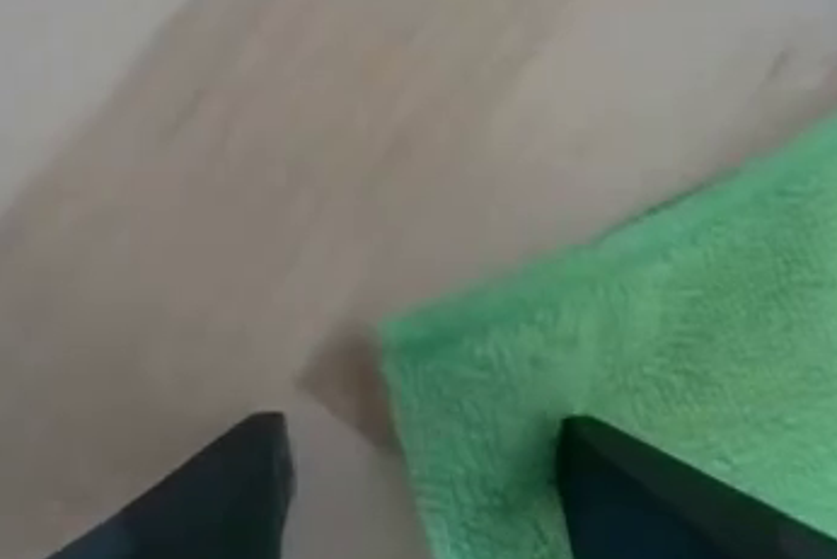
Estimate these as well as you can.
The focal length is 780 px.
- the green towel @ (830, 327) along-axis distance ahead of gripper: 22 millimetres
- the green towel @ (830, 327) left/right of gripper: right
